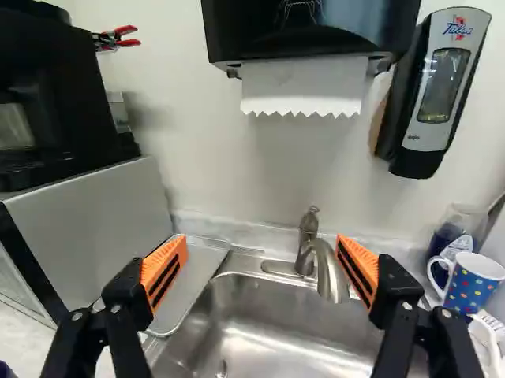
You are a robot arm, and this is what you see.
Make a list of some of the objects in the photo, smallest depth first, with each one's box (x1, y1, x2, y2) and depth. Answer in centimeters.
black paper towel dispenser: [201, 0, 421, 76]; 26.8 cm
white paper towel: [240, 57, 368, 118]; 29.6 cm
metal faucet: [294, 206, 349, 303]; 30.1 cm
black paper towel dispenser: [375, 7, 492, 179]; 33.1 cm
red clamp: [92, 25, 141, 52]; 42.6 cm
blue soap bottle: [426, 204, 488, 287]; 44.7 cm
stainless steel sink: [147, 252, 383, 378]; 60.1 cm

